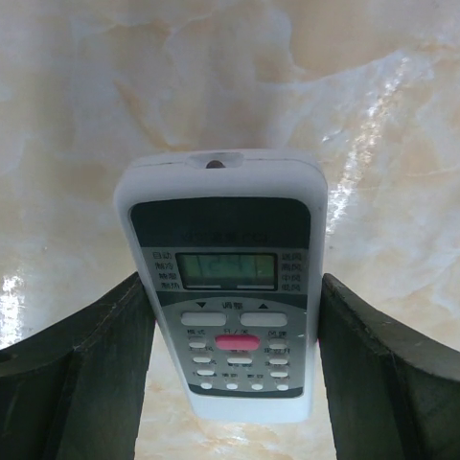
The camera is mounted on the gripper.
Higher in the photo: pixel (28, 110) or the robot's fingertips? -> pixel (28, 110)
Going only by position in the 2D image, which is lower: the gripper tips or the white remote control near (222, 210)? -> the gripper tips
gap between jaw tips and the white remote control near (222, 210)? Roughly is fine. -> 5 centimeters
